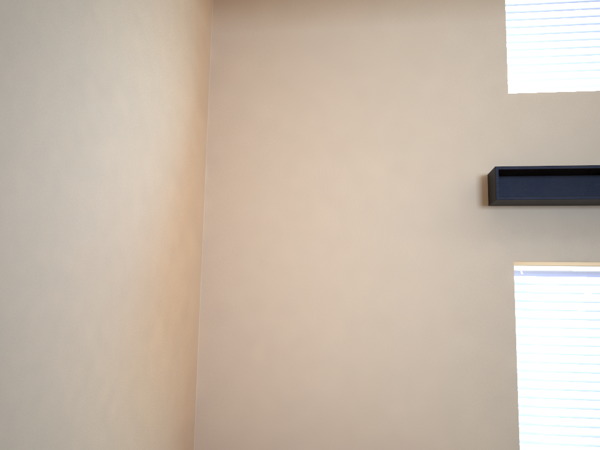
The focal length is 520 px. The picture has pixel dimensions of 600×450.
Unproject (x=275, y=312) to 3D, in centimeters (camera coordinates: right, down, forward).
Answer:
(-17, 50, 352)

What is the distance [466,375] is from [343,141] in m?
1.75

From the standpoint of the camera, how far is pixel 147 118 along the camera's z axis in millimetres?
2713

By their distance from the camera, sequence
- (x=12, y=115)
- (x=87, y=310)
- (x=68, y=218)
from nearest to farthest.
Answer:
(x=12, y=115) < (x=68, y=218) < (x=87, y=310)

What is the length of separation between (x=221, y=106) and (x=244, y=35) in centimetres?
56

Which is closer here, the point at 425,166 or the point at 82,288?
the point at 82,288

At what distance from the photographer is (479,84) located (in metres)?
3.55

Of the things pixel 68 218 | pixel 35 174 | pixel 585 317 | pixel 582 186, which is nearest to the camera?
pixel 35 174

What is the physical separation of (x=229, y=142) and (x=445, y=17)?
1.75 m

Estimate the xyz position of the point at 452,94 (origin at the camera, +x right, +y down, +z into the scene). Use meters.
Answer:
(1.04, -0.99, 3.57)

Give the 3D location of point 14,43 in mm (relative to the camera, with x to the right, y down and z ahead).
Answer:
(-925, -635, 1686)

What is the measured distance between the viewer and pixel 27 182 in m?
1.75

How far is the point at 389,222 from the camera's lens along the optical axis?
351 centimetres

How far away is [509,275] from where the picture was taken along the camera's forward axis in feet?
11.1

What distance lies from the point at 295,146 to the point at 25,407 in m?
2.43

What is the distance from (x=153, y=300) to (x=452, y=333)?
188 cm

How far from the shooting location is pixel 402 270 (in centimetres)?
346

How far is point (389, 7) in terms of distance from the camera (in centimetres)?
370

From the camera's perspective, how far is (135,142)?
2576mm

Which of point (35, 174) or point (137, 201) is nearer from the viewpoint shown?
point (35, 174)

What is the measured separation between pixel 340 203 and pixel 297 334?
3.06ft

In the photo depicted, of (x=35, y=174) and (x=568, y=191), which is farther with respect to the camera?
(x=568, y=191)

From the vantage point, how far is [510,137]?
348 cm
